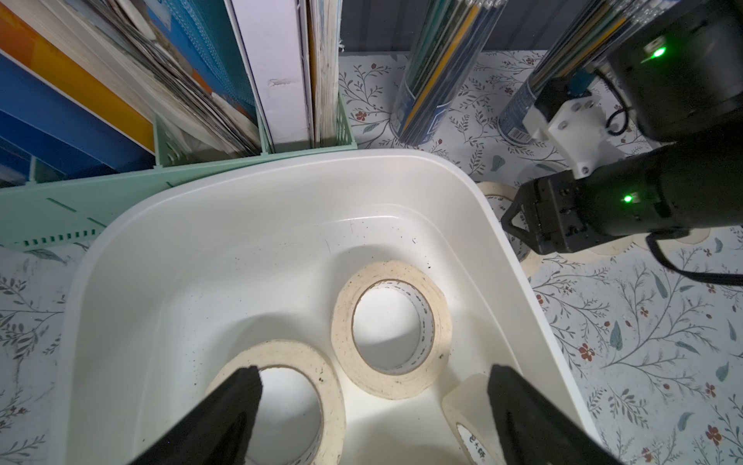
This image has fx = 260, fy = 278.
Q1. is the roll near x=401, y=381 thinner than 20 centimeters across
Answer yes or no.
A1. Yes

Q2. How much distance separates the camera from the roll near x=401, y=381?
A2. 9.0 inches

